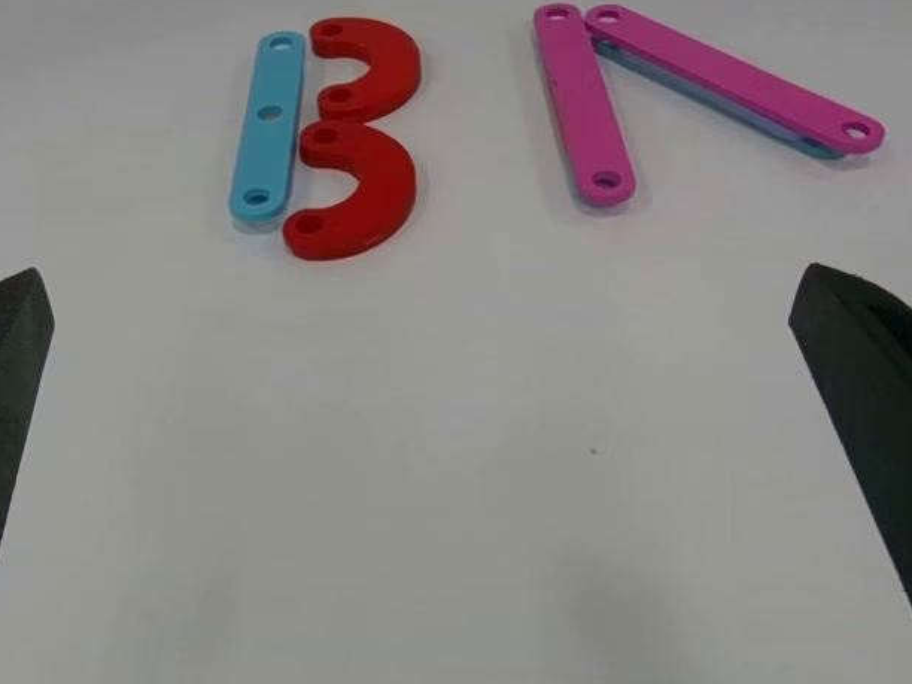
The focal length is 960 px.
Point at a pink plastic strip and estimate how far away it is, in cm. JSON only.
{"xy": [833, 125], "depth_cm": 32.8}
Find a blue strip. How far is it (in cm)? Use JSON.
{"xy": [270, 128], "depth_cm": 35.2}
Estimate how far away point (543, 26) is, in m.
0.389
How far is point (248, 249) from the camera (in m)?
0.329
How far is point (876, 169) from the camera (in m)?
0.326
